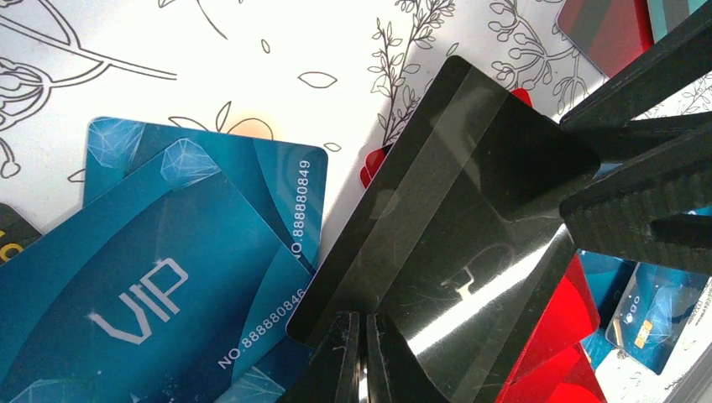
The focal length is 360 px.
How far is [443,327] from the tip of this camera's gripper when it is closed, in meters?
0.03

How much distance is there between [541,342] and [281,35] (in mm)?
122

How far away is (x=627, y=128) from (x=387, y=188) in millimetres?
69

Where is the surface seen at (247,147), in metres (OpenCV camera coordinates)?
(-0.027, -0.013, 0.090)

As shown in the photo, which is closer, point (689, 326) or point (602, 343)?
point (602, 343)

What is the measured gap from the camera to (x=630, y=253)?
8.3 centimetres

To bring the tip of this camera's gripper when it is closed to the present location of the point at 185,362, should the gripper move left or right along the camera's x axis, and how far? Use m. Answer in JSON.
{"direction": "left", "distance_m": 0.044}

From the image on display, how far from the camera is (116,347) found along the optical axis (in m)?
0.08

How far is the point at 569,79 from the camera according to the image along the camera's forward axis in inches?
4.95

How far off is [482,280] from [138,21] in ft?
0.36

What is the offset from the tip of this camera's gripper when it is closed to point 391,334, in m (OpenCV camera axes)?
(0.005, -0.006, -0.019)

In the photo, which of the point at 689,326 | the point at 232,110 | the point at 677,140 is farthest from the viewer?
the point at 689,326

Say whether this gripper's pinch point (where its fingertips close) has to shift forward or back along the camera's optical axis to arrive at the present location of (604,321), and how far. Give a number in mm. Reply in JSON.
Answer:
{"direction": "forward", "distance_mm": 42}

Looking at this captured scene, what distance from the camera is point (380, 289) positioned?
99 millimetres

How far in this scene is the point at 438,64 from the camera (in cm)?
10.7

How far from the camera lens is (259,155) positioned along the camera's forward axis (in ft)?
0.30

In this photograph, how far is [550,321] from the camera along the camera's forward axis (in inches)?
4.64

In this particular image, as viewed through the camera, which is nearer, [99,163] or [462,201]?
[99,163]

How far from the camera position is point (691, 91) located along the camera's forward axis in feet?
0.49

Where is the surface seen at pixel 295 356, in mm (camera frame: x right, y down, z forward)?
(-16, 42, 97)

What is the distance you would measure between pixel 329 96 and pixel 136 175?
0.165ft

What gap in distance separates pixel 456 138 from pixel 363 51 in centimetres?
3.5

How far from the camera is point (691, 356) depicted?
0.566ft

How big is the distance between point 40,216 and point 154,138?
29 mm

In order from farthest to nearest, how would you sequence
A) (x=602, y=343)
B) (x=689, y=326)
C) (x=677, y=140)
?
(x=689, y=326), (x=602, y=343), (x=677, y=140)

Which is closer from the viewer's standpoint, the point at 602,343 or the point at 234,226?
the point at 234,226

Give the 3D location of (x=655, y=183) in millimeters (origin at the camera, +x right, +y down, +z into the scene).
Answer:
(56, -3, 68)
